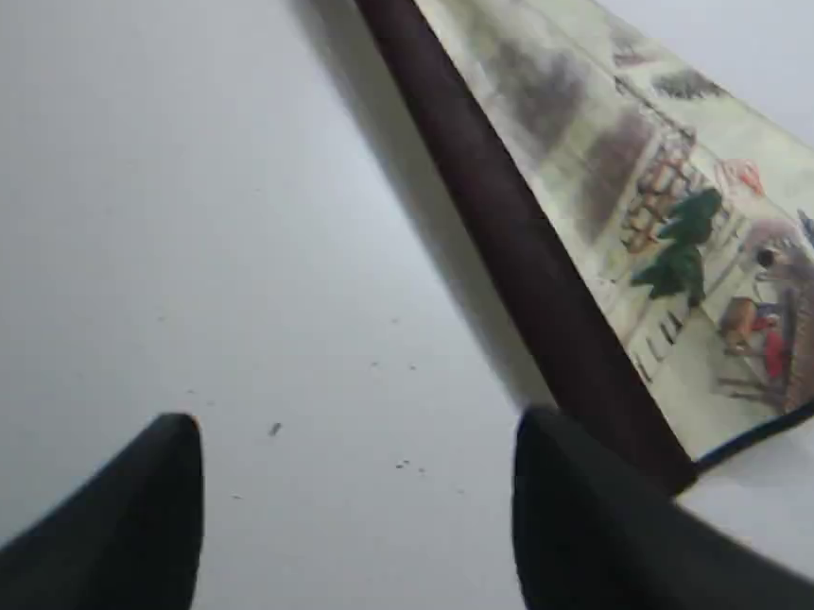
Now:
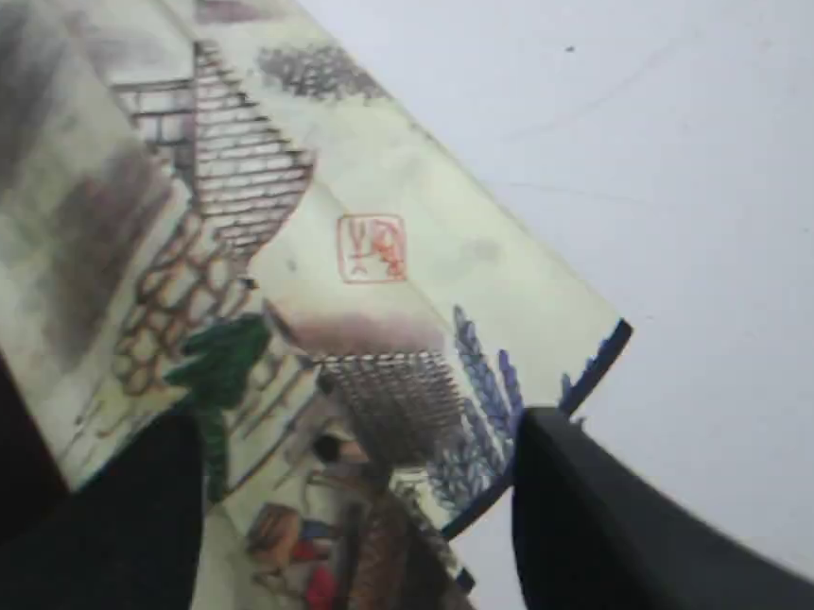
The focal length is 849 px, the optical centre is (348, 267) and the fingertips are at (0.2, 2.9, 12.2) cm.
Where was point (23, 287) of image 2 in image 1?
[561, 204]
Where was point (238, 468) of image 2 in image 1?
[710, 280]
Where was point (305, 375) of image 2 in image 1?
[745, 220]
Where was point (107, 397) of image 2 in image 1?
[616, 257]
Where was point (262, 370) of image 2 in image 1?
[719, 218]
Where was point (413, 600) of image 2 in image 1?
out of view
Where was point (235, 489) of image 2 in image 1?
[709, 294]
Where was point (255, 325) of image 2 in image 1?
[713, 192]
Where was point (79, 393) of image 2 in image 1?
[598, 258]
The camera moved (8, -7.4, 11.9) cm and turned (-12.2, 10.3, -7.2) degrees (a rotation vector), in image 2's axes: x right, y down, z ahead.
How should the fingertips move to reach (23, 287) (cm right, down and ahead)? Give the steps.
Same point in image 1: (561, 204)
Lens distortion: small
Corrected for the turn = (561, 204) rotated by (12.2, -10.3, 7.2) degrees = (426, 39)
Parallax in x = 426 - 23 = 403 px
Pixels from centre = 426 - 348 = 78 px
Depth = (focal length * move right - pixels from centre * move ahead) / parallax = (849 * 8 - 78 * 11.9) / 403 = (6792 - 928.2) / 403 = 5863.8 / 403 = 14.6 cm
Right of the camera = (x - centre x) * depth / focal length = (23 - 348) * 14.6 / 849 = -5.6 cm
Down from the camera = (y - centre y) * depth / focal length = (287 - 267) * 14.6 / 849 = 0.3 cm
From the fingertips = (right, down, depth) - fingertips = (-5.6, 0.3, 14.6) - (0.2, 2.9, 12.2) = (-5.8, -2.6, 2.4) cm
Between the fingers? no
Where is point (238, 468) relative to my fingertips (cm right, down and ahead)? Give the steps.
Same point in image 1: (710, 280)
Lens distortion: small
Corrected for the turn = (710, 280) rotated by (12.2, -10.3, 7.2) degrees = (551, 136)
Parallax in y = 136 - 468 = -332 px
Pixels from centre = 136 - 267 = -131 px
Depth = (focal length * move down - pixels from centre * move ahead) / parallax = (849 * (-7.4) - (-131) * 11.9) / (-332) = (-6282.6 - (-1558.9)) / (-332) = -4723.7 / (-332) = 14.2 cm
Right of the camera = (x - centre x) * depth / focal length = (238 - 348) * 14.2 / 849 = -1.8 cm
Down from the camera = (y - centre y) * depth / focal length = (468 - 267) * 14.2 / 849 = 3.4 cm
From the fingertips = (right, down, depth) - fingertips = (-1.8, 3.4, 14.2) - (0.2, 2.9, 12.2) = (-2.0, 0.5, 2.0) cm
Between the fingers? no
